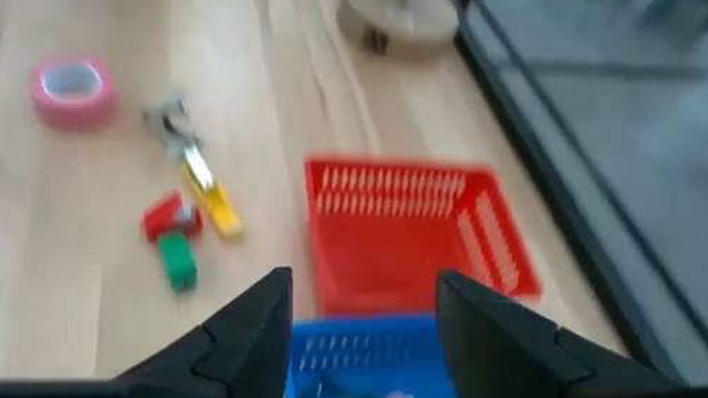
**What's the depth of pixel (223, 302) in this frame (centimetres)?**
30.3

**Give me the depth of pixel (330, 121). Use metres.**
0.437

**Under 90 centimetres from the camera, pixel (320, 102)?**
Yes.

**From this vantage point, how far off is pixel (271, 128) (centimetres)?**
40.9

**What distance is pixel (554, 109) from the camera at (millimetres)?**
2140

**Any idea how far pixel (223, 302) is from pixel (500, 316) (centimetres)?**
25.5

